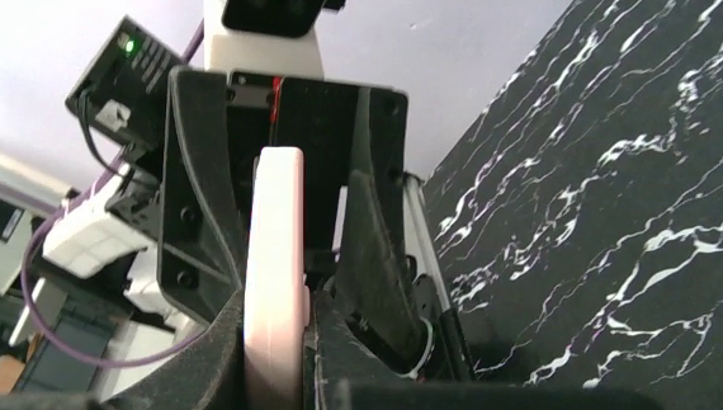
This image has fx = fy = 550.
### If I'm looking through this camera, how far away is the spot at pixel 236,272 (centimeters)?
about 20 cm

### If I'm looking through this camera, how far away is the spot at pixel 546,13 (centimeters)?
about 69 cm

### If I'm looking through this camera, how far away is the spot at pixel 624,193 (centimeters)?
about 44 cm

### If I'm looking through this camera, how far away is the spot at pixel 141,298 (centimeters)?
about 54 cm

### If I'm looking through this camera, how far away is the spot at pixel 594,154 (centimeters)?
about 50 cm

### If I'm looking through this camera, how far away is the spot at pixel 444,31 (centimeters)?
about 71 cm

